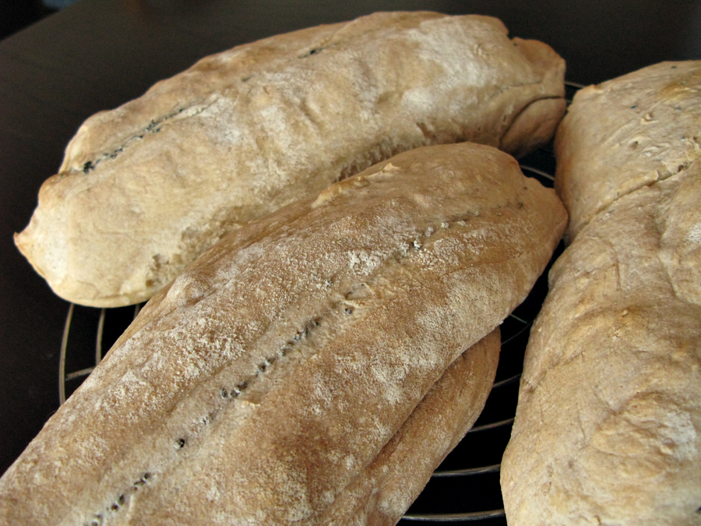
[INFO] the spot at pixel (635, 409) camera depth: 23.0 centimetres
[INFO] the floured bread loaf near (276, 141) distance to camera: 30.9 centimetres
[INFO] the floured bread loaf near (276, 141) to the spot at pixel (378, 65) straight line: 5.6 centimetres
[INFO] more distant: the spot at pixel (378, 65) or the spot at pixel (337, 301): the spot at pixel (378, 65)
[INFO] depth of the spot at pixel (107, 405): 23.8 centimetres
